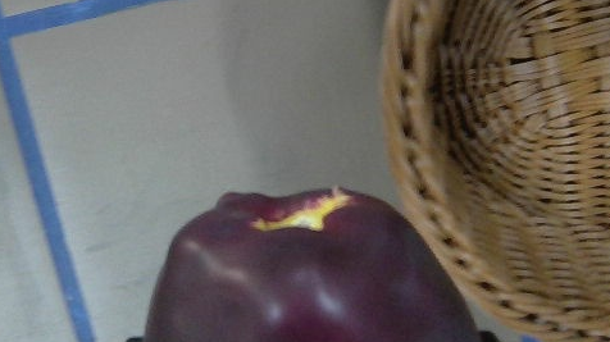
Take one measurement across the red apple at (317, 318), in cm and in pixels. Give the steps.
Actual size: about 7.0 cm
Edge pixels: (148, 318), (470, 318)
Size in pixels = 470 - 148 = 322 px
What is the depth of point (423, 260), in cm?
12.9
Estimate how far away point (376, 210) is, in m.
0.138
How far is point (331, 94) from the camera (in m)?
0.297
